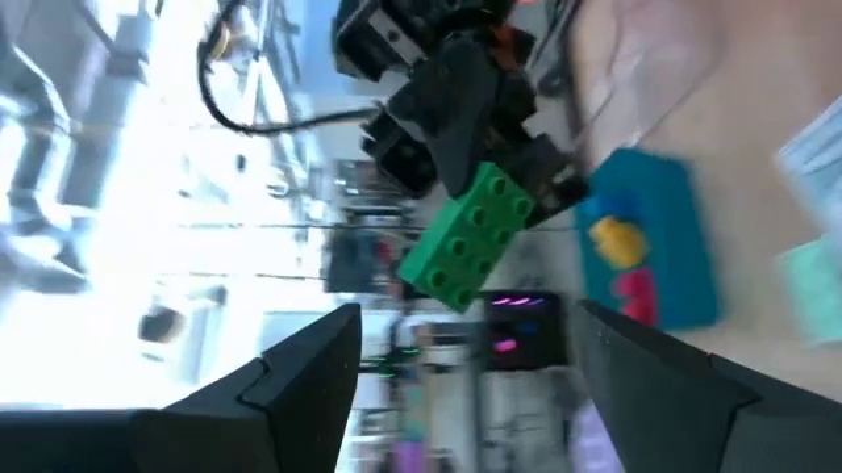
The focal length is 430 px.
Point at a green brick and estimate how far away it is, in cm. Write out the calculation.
Position in the image: (457, 251)
Edge pixels: (428, 294), (509, 178)
Size in pixels = sqrt((509 - 428)^2 + (294 - 178)^2) = 141 px
Physical size: about 6.0 cm
Distance from the camera = focal length * physical size / size in pixels = 430 * 6.0 / 141 = 18.3 cm
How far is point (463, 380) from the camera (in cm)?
312.7
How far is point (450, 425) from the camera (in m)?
3.049
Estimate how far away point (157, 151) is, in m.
2.609
